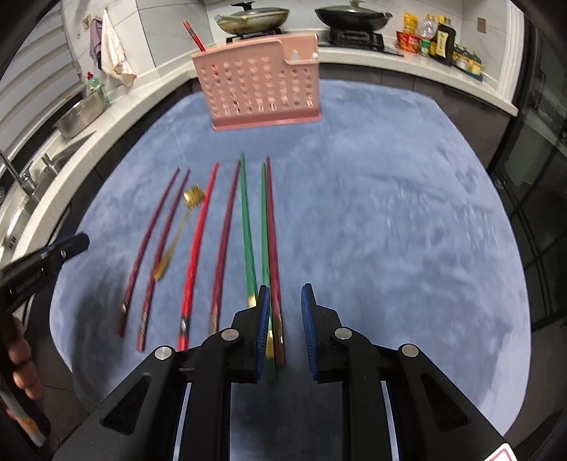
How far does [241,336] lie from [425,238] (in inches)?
7.87

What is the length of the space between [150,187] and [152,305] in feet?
0.614

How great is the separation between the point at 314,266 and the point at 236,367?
0.442 feet

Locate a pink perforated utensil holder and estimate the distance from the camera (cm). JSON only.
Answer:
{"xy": [260, 81], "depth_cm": 26.0}

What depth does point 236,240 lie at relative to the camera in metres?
0.215

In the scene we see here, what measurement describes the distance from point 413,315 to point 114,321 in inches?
11.89

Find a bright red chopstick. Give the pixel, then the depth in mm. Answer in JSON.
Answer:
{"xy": [195, 249], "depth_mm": 210}

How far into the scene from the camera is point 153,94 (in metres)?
0.456

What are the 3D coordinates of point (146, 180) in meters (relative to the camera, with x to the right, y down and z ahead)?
(-0.223, -0.093, 0.295)

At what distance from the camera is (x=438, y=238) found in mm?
189

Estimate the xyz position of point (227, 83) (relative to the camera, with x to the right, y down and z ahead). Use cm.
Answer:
(-8.6, -23.2, 26.3)

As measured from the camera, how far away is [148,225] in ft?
0.793

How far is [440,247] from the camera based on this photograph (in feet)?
0.603

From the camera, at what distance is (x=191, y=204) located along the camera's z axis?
24.3 centimetres

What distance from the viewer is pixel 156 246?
0.223 meters

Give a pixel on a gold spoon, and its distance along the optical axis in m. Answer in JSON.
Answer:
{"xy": [177, 234], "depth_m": 0.228}

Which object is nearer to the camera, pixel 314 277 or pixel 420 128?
pixel 314 277

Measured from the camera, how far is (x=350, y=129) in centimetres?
30.1

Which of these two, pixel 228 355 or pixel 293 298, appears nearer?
pixel 228 355

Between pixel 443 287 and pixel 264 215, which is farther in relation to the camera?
pixel 264 215
